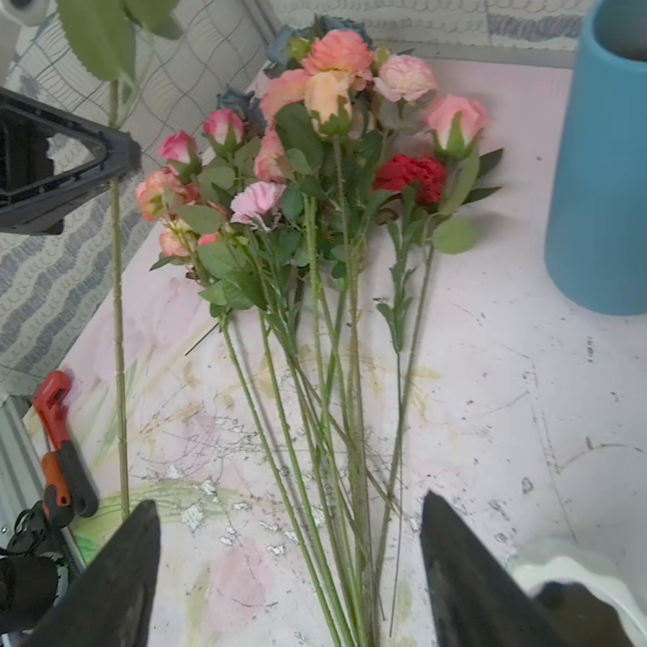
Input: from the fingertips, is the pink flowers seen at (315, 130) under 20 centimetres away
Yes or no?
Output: No
